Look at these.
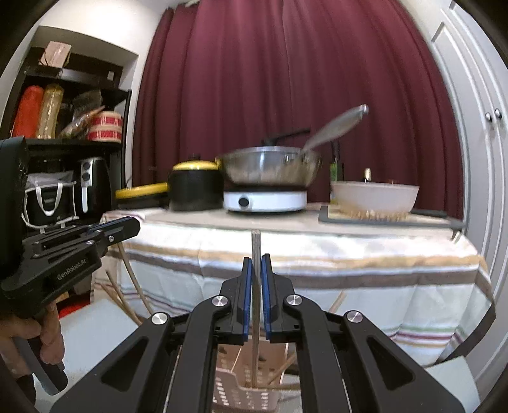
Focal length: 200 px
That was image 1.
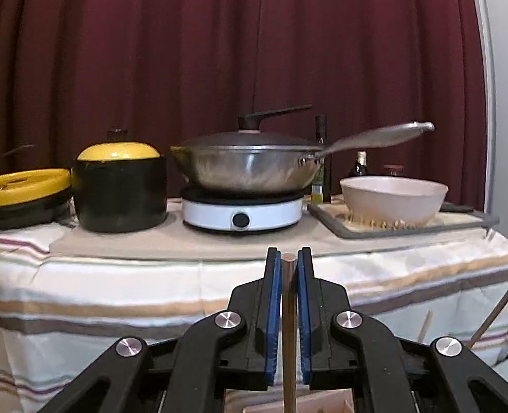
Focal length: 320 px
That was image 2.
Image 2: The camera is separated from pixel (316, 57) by 35.4 in.
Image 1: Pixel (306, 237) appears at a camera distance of 15.5 in.
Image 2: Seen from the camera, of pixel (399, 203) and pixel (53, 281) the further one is pixel (399, 203).
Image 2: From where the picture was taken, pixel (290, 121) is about 36.2 in away.
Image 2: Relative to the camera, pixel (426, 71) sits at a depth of 35.5 in.
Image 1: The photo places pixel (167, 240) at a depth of 18.5 in.
